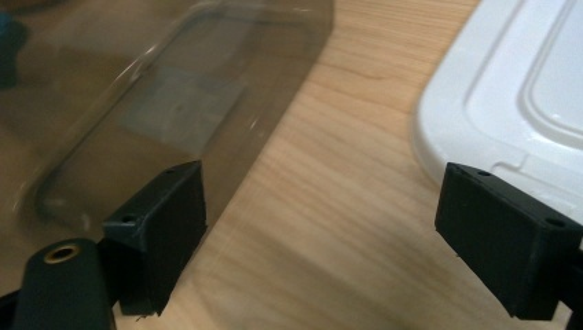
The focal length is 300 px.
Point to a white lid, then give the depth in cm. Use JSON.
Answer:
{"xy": [510, 96], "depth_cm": 12.7}

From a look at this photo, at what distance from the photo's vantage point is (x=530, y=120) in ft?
0.395

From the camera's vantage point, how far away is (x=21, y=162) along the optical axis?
0.185 metres

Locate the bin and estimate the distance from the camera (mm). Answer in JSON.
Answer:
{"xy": [165, 90], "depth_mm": 191}

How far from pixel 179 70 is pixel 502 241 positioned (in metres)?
0.196

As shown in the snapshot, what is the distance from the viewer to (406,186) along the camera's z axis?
12.4 cm

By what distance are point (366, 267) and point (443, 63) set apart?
99mm

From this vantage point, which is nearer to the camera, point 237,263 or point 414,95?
point 237,263

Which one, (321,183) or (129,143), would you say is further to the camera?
(129,143)

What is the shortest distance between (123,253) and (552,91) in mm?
169

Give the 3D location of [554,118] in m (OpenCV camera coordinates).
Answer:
(0.107, -0.019, 0.120)

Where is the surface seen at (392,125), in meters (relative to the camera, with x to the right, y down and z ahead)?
(0.048, -0.018, 0.140)

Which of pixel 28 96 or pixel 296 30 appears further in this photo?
pixel 28 96

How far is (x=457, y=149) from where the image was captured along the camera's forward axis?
11.5cm

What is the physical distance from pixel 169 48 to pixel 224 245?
0.157m

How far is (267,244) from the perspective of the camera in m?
0.125

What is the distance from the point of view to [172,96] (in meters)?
0.186

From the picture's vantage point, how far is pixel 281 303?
0.113 m

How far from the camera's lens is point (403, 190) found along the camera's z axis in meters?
0.124
